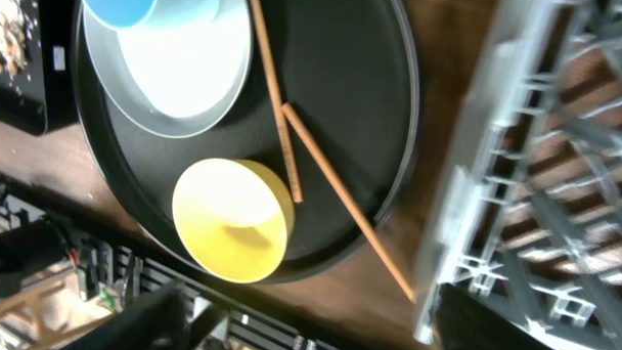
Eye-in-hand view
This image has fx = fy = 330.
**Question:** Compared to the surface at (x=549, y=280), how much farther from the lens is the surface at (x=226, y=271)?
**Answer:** 0.06 metres

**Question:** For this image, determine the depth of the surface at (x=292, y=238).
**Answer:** 0.34 metres

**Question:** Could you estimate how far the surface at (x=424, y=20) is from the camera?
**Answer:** 0.25 metres

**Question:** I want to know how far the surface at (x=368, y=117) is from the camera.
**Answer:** 0.28 metres

